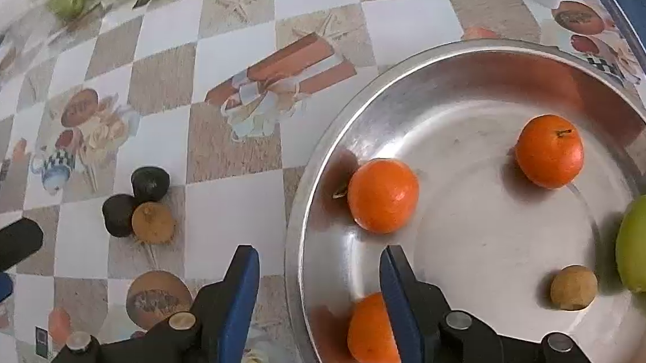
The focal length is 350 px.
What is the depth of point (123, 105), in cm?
25.6
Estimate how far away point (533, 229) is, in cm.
16.5
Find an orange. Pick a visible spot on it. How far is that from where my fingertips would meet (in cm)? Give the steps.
Where the fingertips would meet: at (319, 262), depth ≈ 12.9 cm
Orange: at (383, 191), depth ≈ 15.8 cm
Forward = object depth - fingertip depth = 15.8 - 12.9 = 2.9 cm
Right of the fingertips ≈ 2.9 cm
Down from the fingertips ≈ -2.5 cm
Straight-line distance = sqrt(forward^2 + right^2 + down^2) = sqrt(2.9^2 + 2.9^2 + (-2.5)^2) = 4.8 cm
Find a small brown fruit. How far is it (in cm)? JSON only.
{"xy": [574, 287], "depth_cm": 13.0}
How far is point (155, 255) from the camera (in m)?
0.203
